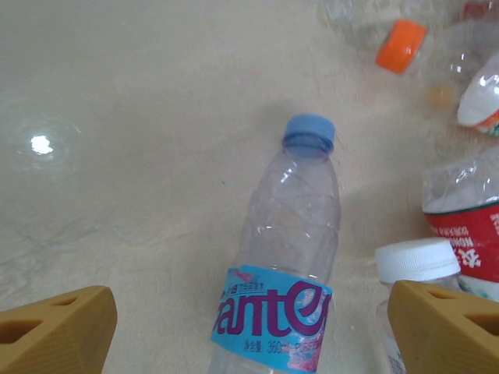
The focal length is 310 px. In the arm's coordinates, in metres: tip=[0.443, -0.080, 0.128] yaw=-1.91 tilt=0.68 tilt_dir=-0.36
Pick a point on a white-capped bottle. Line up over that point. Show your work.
White-capped bottle: at (417, 261)
Going straight down, the gripper lands at: (247, 282)
Error right in the picture ~ 0.087 m
Error up in the picture ~ 0.008 m
Picture right, in the arm's axes = (cos(yaw), sin(yaw)) = (cos(-1.91), sin(-1.91)) = (-0.333, -0.943)
Picture up, in the arm's axes = (-sin(yaw), cos(yaw)) = (0.943, -0.333)
Move = error right * picture right + error up * picture up = 0.087 * (-0.333, -0.943) + 0.008 * (0.943, -0.333) = (-0.021, -0.085) m
Goal = tip + move = (0.443, -0.080) + (-0.021, -0.085) = (0.422, -0.165) m
Distance to move = sqrt((-0.021)**2 + (-0.085)**2) = 0.088 m
Lined up to begin with (within 0.02 m)? 0.088 >= 0.02, so no
